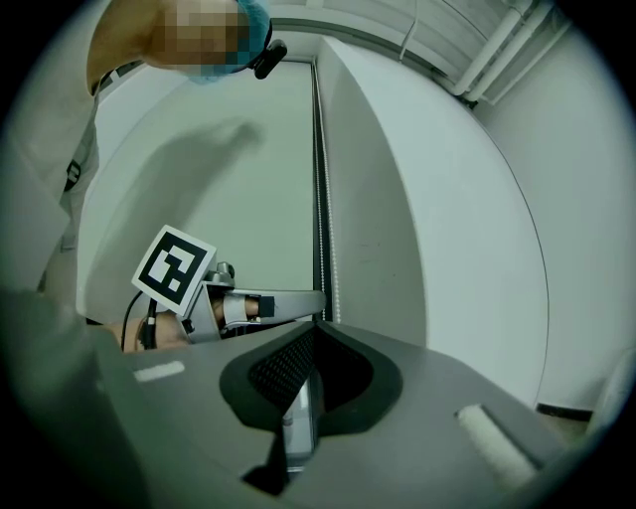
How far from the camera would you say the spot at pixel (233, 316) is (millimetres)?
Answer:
123
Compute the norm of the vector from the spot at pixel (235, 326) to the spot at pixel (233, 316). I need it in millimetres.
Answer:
12
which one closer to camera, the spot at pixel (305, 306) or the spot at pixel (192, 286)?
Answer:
spot at pixel (192, 286)
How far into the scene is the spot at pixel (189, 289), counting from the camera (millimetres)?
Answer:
99
